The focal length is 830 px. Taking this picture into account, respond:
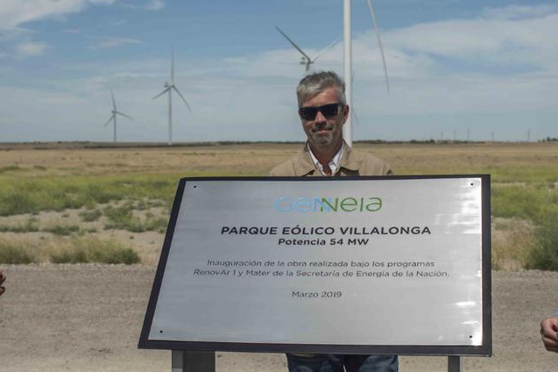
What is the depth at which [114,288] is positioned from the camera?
11.1 m

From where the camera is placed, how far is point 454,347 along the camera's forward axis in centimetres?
321

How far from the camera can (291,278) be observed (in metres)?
3.54

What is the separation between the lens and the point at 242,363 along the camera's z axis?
740cm

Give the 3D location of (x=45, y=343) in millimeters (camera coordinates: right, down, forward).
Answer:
(-2326, 1563, 8293)

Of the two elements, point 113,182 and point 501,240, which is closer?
point 501,240

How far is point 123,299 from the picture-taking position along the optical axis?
10.4m

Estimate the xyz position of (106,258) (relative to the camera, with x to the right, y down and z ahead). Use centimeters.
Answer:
(-294, 123, 1419)

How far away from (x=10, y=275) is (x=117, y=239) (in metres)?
7.84

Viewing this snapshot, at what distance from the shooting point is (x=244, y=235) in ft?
12.2

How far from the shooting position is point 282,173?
431 cm

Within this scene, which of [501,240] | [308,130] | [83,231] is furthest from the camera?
[83,231]

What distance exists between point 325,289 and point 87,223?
22.1 metres

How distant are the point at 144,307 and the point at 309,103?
20.5 ft

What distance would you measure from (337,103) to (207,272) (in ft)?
3.72

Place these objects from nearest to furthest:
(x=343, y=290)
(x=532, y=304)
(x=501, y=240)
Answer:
(x=343, y=290)
(x=532, y=304)
(x=501, y=240)

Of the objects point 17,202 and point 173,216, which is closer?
point 173,216

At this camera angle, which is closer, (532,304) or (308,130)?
(308,130)

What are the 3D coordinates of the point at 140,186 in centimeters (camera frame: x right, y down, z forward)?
(-690, 2, 4155)

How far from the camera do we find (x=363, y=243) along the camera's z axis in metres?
3.56

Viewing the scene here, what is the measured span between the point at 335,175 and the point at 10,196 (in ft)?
102

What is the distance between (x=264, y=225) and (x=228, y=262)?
0.23 metres

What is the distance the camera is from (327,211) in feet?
12.2
